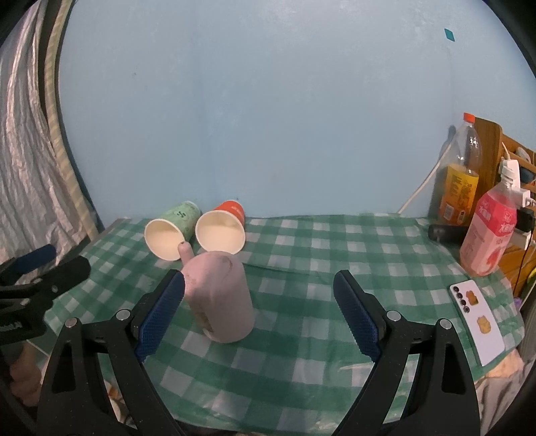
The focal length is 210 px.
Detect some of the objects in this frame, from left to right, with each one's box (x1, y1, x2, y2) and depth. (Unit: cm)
- green paper cup: [144, 201, 201, 261], 38.6 cm
- pink bottle: [178, 241, 254, 343], 17.8 cm
- orange paper cup: [195, 200, 246, 254], 40.5 cm

